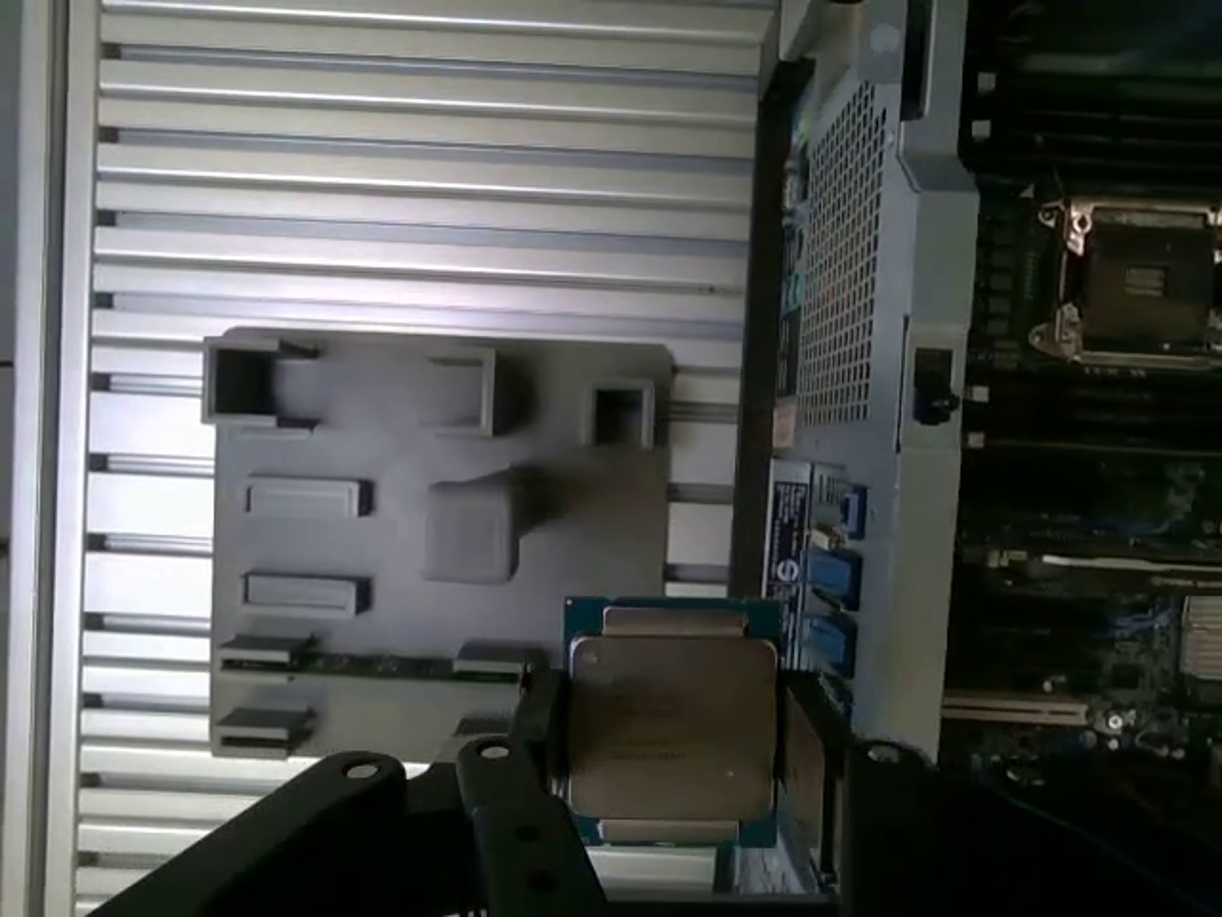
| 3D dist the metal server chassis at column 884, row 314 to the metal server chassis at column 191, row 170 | 33.6 cm |
